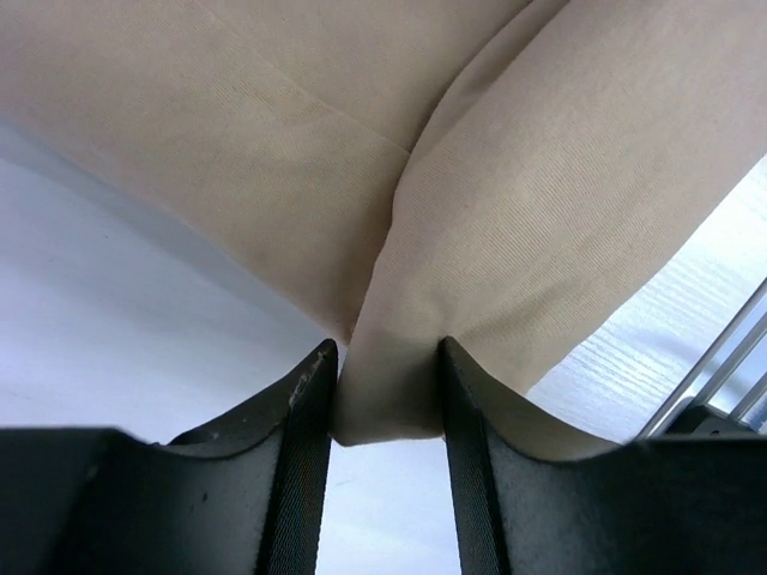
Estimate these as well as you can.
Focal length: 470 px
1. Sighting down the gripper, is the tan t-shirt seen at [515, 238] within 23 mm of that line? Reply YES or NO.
NO
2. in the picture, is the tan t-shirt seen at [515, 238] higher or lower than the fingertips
higher
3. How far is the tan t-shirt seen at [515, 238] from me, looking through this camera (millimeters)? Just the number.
146
